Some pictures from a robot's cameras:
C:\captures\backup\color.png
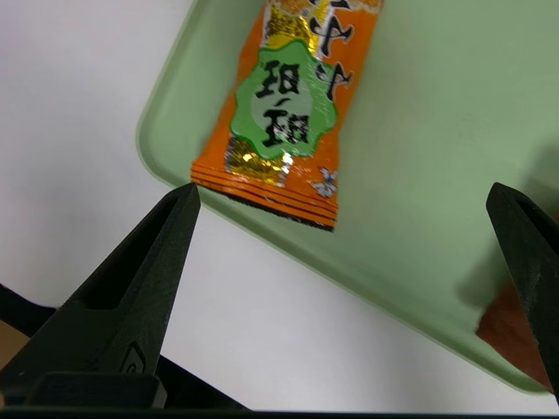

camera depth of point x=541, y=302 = 8.3 cm
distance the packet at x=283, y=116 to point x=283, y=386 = 22.1 cm
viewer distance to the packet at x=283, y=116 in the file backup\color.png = 23.6 cm
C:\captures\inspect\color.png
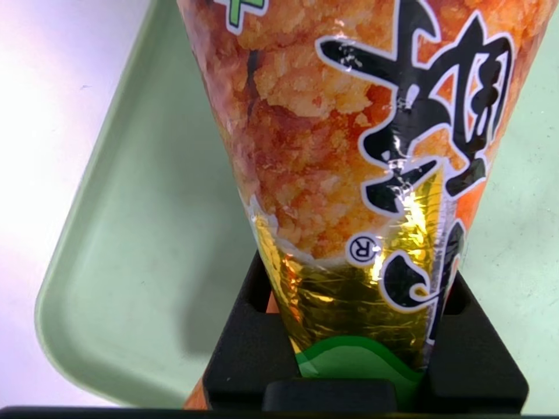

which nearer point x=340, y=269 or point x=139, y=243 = Point x=340, y=269
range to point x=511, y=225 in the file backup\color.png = 9.8 cm
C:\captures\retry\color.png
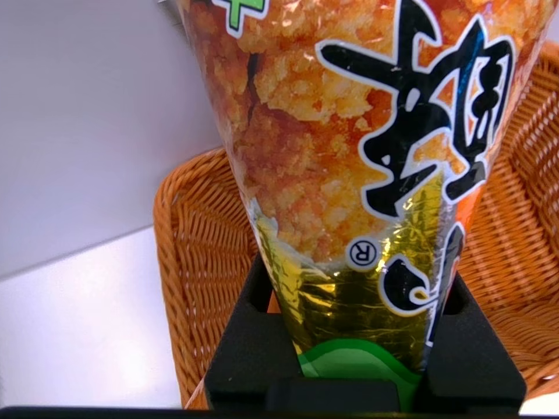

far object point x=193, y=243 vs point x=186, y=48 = Point x=193, y=243
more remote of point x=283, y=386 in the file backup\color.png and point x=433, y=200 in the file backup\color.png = Point x=283, y=386 in the file backup\color.png
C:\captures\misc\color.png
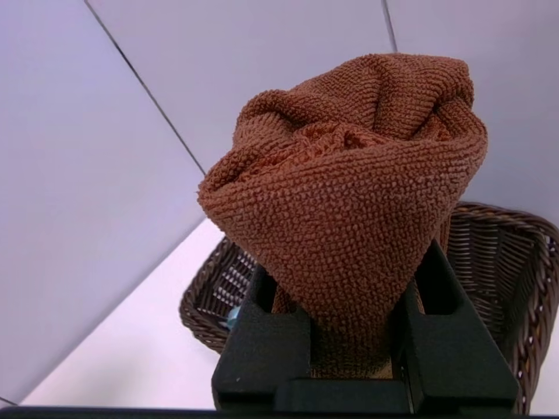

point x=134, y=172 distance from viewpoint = 56.3 cm
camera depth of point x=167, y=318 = 50.9 cm
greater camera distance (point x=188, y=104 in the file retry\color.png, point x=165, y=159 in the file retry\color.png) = Point x=165, y=159 in the file retry\color.png
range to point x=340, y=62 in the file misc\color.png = 29.0 cm
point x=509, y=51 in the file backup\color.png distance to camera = 24.7 cm
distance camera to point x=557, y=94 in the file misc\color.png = 20.3 cm
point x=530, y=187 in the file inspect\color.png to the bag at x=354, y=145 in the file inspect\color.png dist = 13.4 cm
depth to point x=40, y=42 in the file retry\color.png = 16.6 cm
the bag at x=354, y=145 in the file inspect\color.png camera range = 5.7 cm
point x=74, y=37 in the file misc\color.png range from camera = 47.1 cm
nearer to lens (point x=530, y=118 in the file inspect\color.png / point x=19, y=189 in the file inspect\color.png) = Point x=530, y=118 in the file inspect\color.png
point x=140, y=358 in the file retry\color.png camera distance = 34.3 cm
